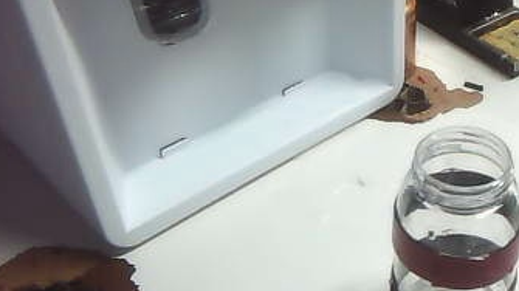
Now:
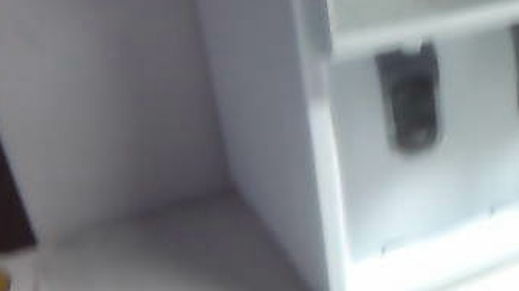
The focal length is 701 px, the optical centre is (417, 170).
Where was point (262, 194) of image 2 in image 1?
out of view
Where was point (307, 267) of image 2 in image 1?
[63, 183]
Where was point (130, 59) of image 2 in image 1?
out of view
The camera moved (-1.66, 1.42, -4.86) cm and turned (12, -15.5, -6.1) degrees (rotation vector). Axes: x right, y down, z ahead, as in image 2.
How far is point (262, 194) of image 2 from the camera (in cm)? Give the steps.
Same point in image 1: out of view, so can't triangulate
Estimated depth ≈ 55.7 cm
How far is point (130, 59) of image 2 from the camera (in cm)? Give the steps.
Same point in image 1: out of view, so can't triangulate
Estimated depth ≈ 56.9 cm
